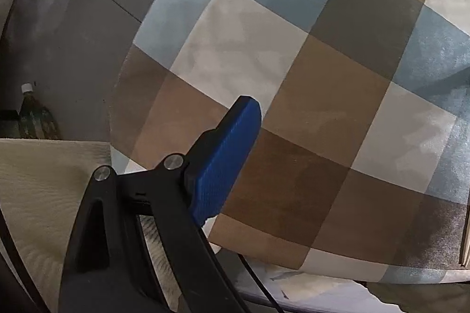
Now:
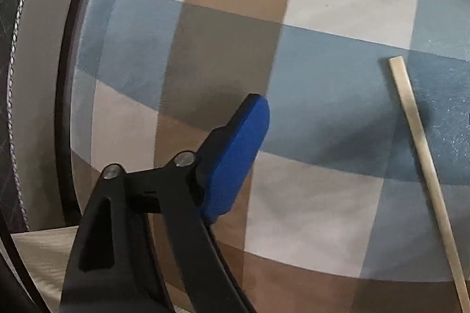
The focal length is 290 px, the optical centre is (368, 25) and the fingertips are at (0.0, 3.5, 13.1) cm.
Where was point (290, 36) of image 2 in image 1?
[426, 13]
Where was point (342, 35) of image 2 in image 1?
[453, 23]
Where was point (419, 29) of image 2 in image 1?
out of view
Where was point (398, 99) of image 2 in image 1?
out of view
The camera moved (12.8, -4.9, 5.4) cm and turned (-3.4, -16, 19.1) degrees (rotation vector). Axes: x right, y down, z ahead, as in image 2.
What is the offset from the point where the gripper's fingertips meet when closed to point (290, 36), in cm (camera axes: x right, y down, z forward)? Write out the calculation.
Same point in image 1: (426, 13)
Lens distortion: small
Corrected for the turn = (426, 13) rotated by (3.4, 16, -19.1) degrees = (506, -41)
Parallax in x = 506 - 290 = 216 px
Pixels from centre = 506 - 368 = 138 px
Depth = (focal length * move right - pixels from centre * move ahead) / parallax = (290 * 12.8 - 138 * 5.4) / 216 = (3712 - 745.2) / 216 = 2966.8 / 216 = 13.7 cm
Right of the camera = (x - centre x) * depth / focal length = (290 - 368) * 13.7 / 290 = -3.7 cm
Down from the camera = (y - centre y) * depth / focal length = (36 - 25) * 13.7 / 290 = 0.5 cm
Offset = (right, down, depth) - fingertips = (-3.7, 0.5, 13.7) - (0.0, 3.5, 13.1) = (-3.7, -3.0, 0.6) cm
If I closed now, would that point be between the fingertips? no
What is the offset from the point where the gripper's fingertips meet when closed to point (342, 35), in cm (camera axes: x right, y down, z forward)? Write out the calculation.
Same point in image 1: (453, 23)
Lens distortion: small
Corrected for the turn = (453, 23) rotated by (3.4, 16, -19.1) degrees = (541, -42)
Parallax in x = 541 - 342 = 199 px
Pixels from centre = 541 - 368 = 173 px
Depth = (focal length * move right - pixels from centre * move ahead) / parallax = (290 * 12.8 - 173 * 5.4) / 199 = (3712 - 934.2) / 199 = 2777.8 / 199 = 14.0 cm
Right of the camera = (x - centre x) * depth / focal length = (342 - 368) * 14.0 / 290 = -1.3 cm
Down from the camera = (y - centre y) * depth / focal length = (35 - 25) * 14.0 / 290 = 0.5 cm
Offset = (right, down, depth) - fingertips = (-1.3, 0.5, 14.0) - (0.0, 3.5, 13.1) = (-1.3, -3.0, 0.9) cm
If I closed now, would that point be between the fingertips? no
